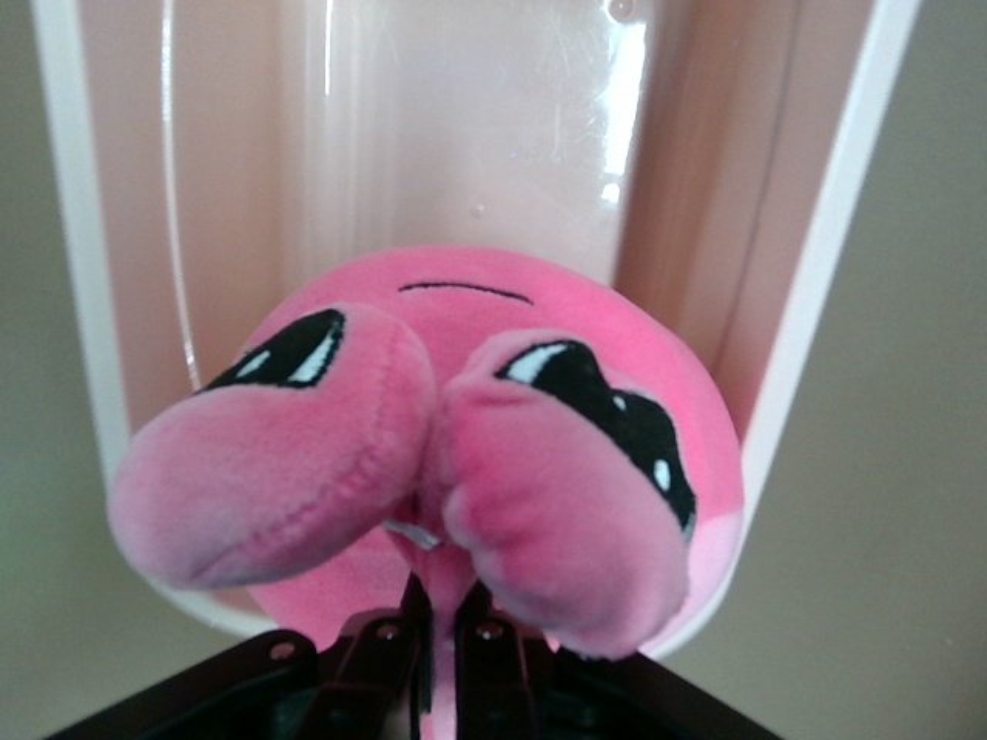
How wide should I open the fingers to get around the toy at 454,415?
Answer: 8.9 cm.
